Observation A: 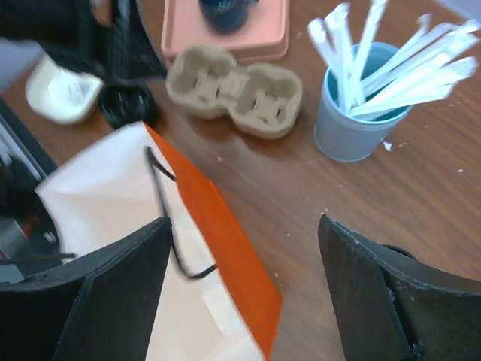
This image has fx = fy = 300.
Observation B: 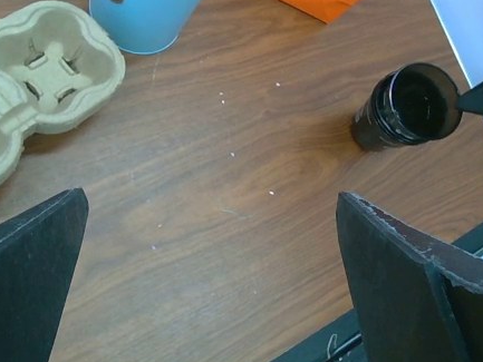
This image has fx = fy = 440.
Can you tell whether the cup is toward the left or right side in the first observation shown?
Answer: Right.
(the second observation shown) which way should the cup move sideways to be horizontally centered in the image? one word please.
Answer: Right.
